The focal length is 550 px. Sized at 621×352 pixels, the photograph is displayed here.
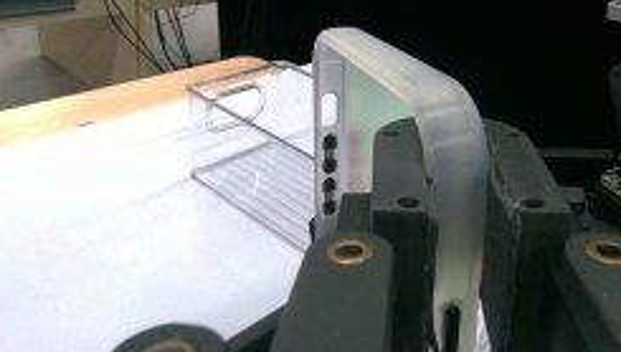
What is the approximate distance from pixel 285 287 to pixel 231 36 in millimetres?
1320

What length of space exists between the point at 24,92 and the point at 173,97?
1.50 metres

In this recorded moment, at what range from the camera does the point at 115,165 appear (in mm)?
439

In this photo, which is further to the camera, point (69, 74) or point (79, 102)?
point (69, 74)

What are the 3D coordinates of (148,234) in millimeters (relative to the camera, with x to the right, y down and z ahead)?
(-102, 36, 375)

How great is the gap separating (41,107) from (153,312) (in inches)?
12.02

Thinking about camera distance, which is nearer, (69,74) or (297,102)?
(297,102)

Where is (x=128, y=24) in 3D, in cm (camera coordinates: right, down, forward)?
(-51.4, -43.8, 163.2)

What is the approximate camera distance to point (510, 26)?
1124 millimetres

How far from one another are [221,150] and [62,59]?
1.79 meters

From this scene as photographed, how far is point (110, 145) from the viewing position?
463 mm

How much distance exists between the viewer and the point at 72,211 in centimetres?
38.9

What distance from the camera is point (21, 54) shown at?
82.74 inches

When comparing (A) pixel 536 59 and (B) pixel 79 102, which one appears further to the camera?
(A) pixel 536 59

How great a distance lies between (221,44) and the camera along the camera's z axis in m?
1.57

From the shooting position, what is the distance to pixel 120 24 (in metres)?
1.62

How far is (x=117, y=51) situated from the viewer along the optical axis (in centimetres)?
174.6

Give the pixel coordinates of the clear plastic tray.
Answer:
(262, 163)

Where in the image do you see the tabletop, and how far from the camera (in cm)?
(16, 249), 35.5 cm

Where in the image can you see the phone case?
[449,163]
